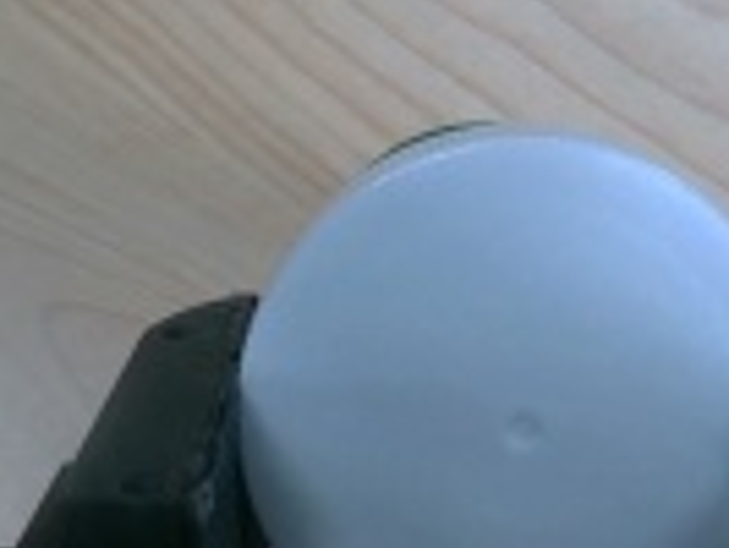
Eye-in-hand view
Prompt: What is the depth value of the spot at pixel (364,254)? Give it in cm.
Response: 8.7

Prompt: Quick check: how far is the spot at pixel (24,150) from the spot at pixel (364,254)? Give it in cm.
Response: 15.3

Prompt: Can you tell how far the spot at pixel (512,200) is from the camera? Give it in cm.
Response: 8.6

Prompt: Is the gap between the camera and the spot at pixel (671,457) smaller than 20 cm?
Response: Yes.

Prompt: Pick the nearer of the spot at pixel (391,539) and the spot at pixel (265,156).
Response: spot at pixel (391,539)

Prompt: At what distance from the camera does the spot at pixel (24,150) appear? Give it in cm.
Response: 22.4

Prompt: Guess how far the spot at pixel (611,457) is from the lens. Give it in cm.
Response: 8.7

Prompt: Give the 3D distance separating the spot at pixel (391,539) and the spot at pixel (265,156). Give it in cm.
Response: 13.9

